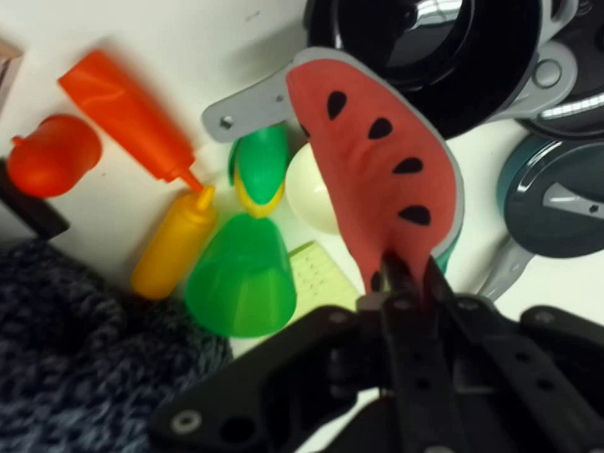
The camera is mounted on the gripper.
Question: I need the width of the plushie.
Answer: I'd put it at 2.0in.

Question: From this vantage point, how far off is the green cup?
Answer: About 15.0in from the camera.

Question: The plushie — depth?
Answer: About 7.2in from the camera.

